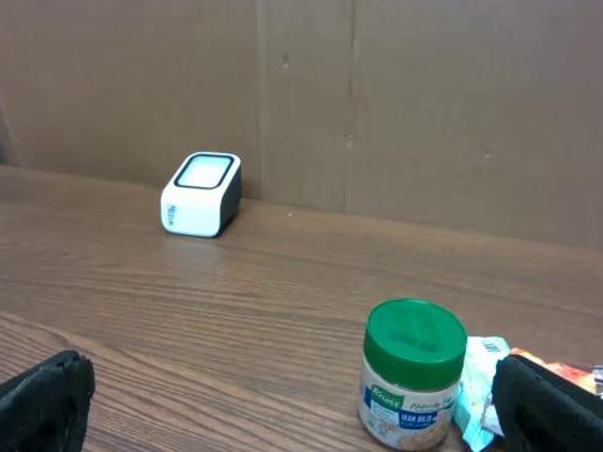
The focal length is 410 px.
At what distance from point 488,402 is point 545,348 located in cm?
13.6

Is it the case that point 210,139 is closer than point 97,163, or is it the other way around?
point 210,139

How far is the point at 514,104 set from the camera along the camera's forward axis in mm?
511

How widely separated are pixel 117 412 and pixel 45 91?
74.7 centimetres

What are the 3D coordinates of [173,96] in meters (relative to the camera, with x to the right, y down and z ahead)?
(-0.216, -0.220, 0.689)

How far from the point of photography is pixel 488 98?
20.41 inches

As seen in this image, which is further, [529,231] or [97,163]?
[97,163]

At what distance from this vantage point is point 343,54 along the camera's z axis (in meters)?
0.56

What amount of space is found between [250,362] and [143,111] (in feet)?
1.80

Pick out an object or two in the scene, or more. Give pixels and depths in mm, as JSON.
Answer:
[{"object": "green-lidded jar", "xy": [411, 374], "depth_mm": 247}, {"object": "brown cardboard wall", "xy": [470, 102], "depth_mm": 527}]

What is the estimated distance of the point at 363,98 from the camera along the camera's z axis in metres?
0.57

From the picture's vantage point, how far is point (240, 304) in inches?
16.94

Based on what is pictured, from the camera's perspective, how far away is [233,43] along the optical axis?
61.1 cm

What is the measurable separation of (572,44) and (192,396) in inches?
21.47

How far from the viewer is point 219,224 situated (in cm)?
55.5

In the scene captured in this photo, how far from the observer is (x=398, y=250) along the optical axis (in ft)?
1.77

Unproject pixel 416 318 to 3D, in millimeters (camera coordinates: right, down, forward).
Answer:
(78, 63, 277)
